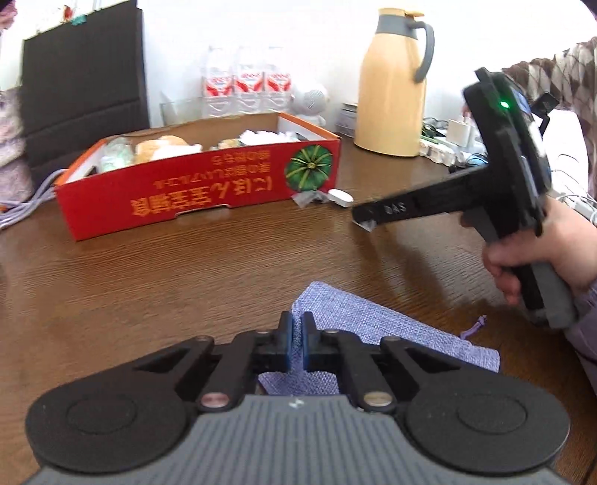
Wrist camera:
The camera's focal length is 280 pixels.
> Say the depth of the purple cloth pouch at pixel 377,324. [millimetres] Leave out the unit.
165
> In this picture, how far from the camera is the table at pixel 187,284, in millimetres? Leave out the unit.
201
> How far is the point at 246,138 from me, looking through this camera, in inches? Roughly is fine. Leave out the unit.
16
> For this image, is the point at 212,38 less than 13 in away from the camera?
No.
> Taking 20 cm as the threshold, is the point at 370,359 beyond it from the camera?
No.
